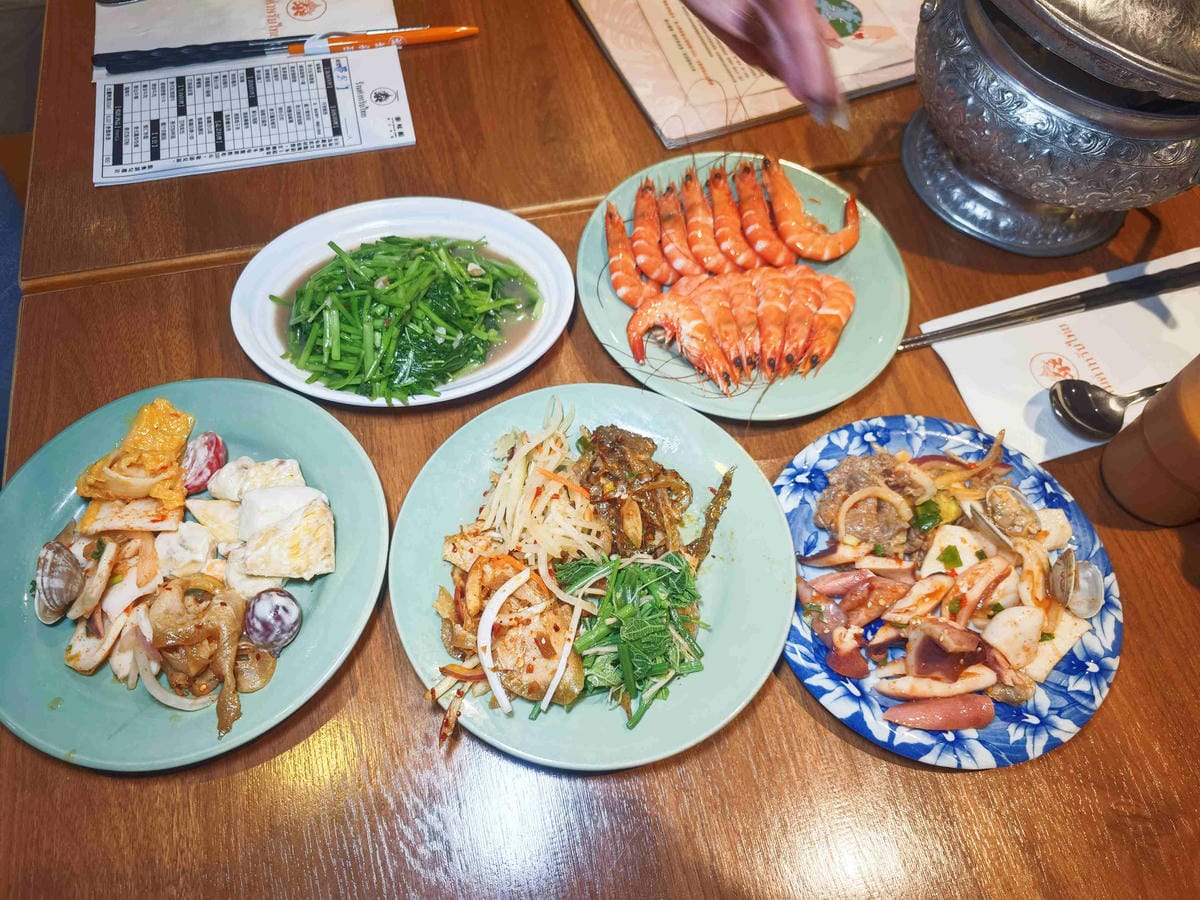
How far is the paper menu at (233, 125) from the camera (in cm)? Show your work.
Edges: (94, 135), (407, 95)
True span parallel to the image plane ≈ 22.0 cm
Apparent span = √((407 − 94)² + (135 − 95)²) = 316 px
Focal length ≈ 800 px
Distance = focal length × true span ÷ apparent span = 800 × 22.0 ÷ 316 = 55.7 cm
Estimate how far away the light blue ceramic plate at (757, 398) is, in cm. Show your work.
Edges: (576, 287), (910, 287)
True span parallel to the image plane ≈ 20.8 cm
Apparent span = 910 − 576 = 334 px
Distance = focal length × true span ÷ apparent span = 800 × 20.8 ÷ 334 = 49.8 cm
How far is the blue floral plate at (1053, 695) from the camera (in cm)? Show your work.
Edges: (942, 418), (942, 766)
True span parallel to the image plane ≈ 18.3 cm
Apparent span = 766 − 418 = 348 px
Distance = focal length × true span ÷ apparent span = 800 × 18.3 ÷ 348 = 42.1 cm
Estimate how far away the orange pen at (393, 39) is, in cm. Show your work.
Edges: (287, 48), (478, 31)
True span parallel to the image plane ≈ 14.1 cm
Apparent span = √((478 − 287)² + (48 − 31)²) = 192 px
Distance = focal length × true span ÷ apparent span = 800 × 14.1 ÷ 192 = 58.8 cm
